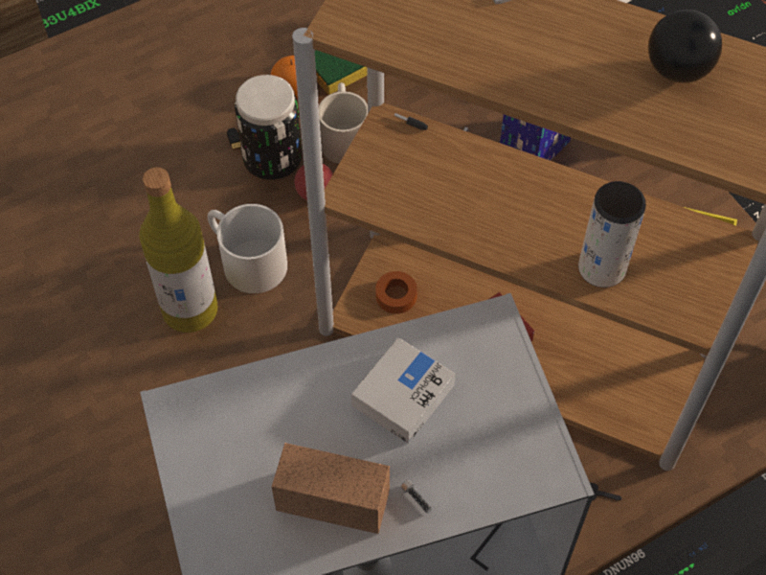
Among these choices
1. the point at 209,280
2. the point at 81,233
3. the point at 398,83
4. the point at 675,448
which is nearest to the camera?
the point at 675,448

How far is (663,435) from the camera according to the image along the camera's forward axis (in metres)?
1.63

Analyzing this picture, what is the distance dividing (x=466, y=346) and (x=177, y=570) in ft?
1.55

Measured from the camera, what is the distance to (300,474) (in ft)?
4.07

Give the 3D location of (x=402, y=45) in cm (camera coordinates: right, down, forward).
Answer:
(1.9, -23.1, 122.7)

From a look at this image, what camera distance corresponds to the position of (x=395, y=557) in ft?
5.12

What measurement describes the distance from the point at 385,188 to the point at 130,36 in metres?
0.70

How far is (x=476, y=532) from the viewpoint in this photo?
5.169 ft

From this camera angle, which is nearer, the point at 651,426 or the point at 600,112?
the point at 600,112

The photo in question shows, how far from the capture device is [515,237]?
1.45 meters

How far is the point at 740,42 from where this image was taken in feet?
4.03

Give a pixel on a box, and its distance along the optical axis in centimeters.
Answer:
(403, 390), 132.6 centimeters

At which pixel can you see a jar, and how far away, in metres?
[268,126], 1.751 metres

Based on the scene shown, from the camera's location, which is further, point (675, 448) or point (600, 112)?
point (675, 448)

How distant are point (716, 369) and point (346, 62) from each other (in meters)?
0.81

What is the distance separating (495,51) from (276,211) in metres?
0.67

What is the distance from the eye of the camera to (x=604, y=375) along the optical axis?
1677 mm

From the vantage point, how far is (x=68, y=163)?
6.144 feet

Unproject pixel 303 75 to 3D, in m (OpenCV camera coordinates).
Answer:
(-0.079, -0.209, 1.268)
